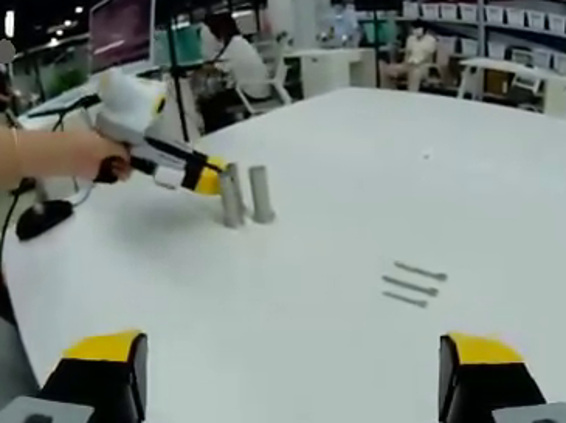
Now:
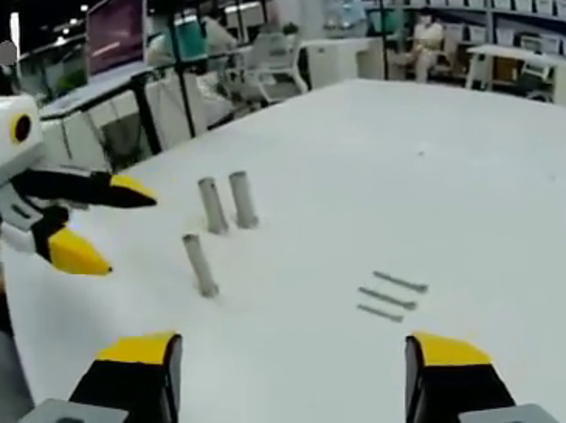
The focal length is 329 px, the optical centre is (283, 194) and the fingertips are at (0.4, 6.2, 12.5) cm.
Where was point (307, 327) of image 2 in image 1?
[334, 313]
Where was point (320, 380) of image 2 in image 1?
[352, 362]
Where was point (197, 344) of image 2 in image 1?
[215, 331]
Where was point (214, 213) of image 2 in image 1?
[231, 207]
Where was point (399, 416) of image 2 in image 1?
[432, 413]
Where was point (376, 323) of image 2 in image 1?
[400, 308]
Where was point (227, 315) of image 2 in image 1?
[249, 301]
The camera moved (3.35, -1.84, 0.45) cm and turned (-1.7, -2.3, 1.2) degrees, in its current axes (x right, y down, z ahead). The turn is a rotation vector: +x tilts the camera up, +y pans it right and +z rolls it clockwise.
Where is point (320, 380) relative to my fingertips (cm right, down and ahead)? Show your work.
In image 1: (352, 362)
Lens distortion: too large to triangulate
Estimated depth ≈ 19.8 cm
Right of the camera ≈ 2.5 cm
Down from the camera ≈ 12.7 cm
From the fingertips = (right, down, depth) − fingertips = (2.5, 12.7, 19.8) − (0.4, 6.2, 12.5) = (2.1, 6.5, 7.3) cm
Between the fingers? no
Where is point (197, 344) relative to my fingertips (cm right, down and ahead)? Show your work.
In image 1: (215, 331)
Lens distortion: too large to triangulate
Estimated depth ≈ 23.6 cm
Right of the camera ≈ -6.8 cm
Down from the camera ≈ 12.0 cm
From the fingertips = (right, down, depth) − fingertips = (-6.8, 12.0, 23.6) − (0.4, 6.2, 12.5) = (-7.2, 5.8, 11.1) cm
Between the fingers? no
